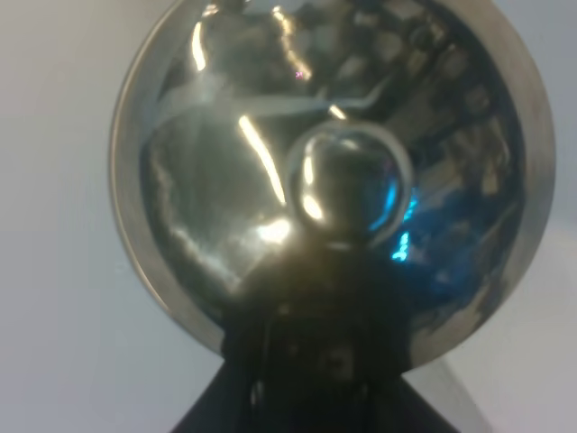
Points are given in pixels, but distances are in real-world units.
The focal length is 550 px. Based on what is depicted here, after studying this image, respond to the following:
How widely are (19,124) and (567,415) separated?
0.375m

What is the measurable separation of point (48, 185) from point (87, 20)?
0.093 meters

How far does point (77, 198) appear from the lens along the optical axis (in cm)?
30.4

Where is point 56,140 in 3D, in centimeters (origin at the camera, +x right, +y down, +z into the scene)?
(-12.6, -4.0, 30.2)

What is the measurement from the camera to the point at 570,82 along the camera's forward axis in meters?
0.226

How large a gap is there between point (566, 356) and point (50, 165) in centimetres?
31.6

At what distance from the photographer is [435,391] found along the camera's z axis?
16.24 inches

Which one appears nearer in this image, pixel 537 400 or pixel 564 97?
pixel 564 97

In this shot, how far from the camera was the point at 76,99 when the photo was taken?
30.2 centimetres

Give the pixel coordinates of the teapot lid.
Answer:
(225, 179)

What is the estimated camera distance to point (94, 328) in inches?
12.20

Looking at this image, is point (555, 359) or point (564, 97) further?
point (555, 359)

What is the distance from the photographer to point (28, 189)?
0.304 meters

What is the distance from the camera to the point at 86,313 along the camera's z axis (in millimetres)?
309

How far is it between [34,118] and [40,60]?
3.1cm

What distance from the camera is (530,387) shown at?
1.190 ft

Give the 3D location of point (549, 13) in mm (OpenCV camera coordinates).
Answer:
(103, -79, 218)
